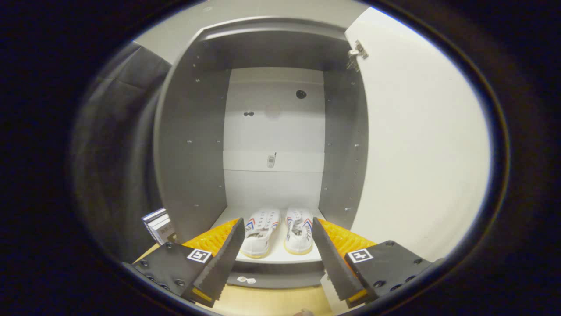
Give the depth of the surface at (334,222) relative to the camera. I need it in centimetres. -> 34.4
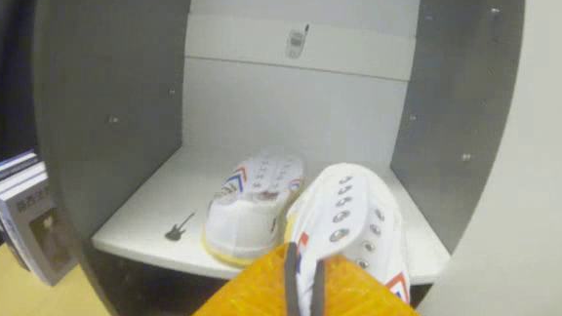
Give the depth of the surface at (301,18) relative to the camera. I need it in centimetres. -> 42.1
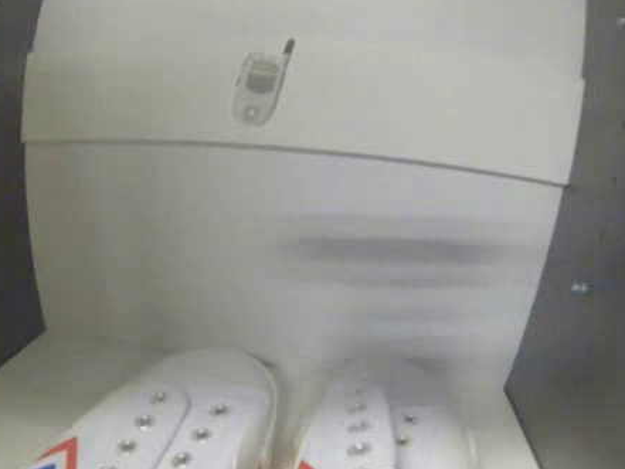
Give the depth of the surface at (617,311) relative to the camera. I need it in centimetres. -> 16.1
